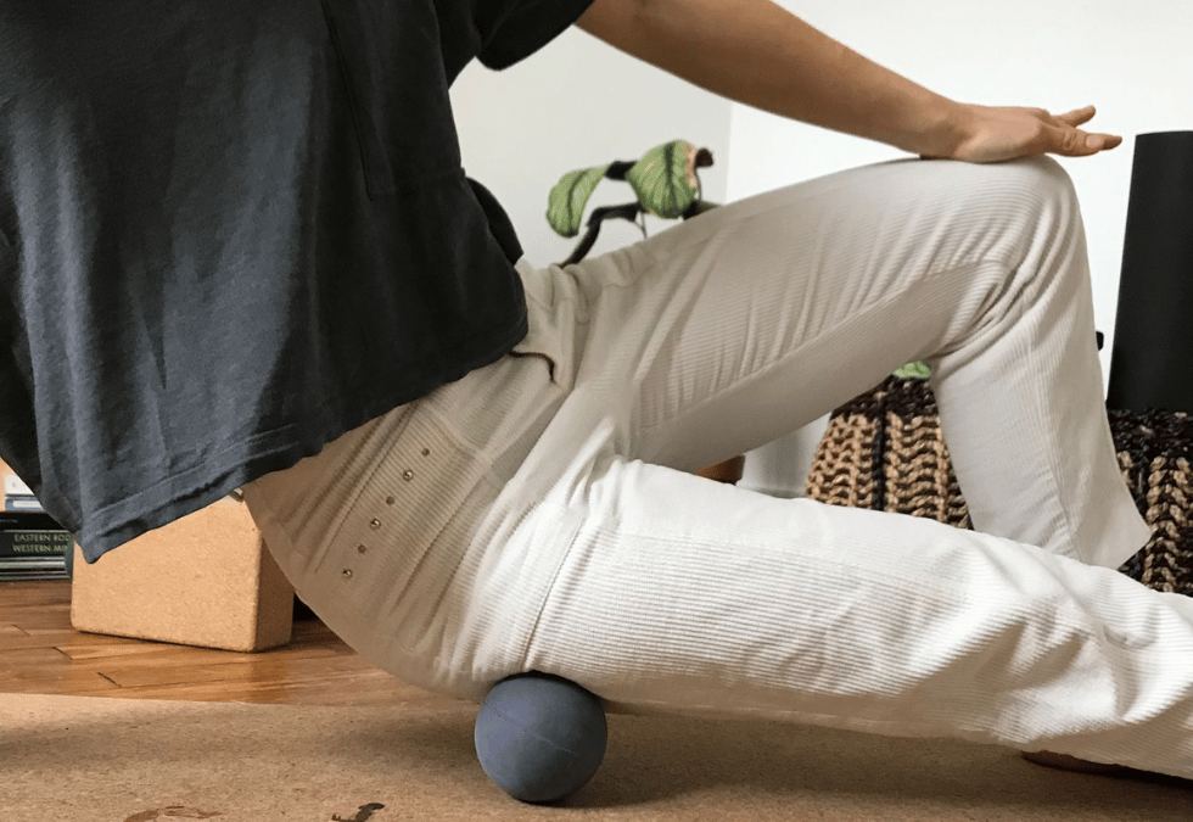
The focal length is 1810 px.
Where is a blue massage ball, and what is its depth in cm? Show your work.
Position in the image: (539, 737)
Opposite edges: (476, 716), (604, 758)
Span in the image = sqrt((604 - 476)^2 + (758 - 716)^2) = 135 px
Real span ≈ 8.6 cm
Depth = focal length * real span / span in the image = 1810 * 8.6 / 135 = 115.3 cm
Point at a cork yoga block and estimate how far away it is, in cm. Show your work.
Position in the image: (188, 585)
Opposite edges: (73, 590), (287, 582)
Span in the image = sqrt((287 - 73)^2 + (590 - 582)^2) = 214 px
Real span ≈ 20.5 cm
Depth = focal length * real span / span in the image = 1810 * 20.5 / 214 = 173.4 cm
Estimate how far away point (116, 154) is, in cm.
106.6
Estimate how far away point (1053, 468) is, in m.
1.254
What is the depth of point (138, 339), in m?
1.080
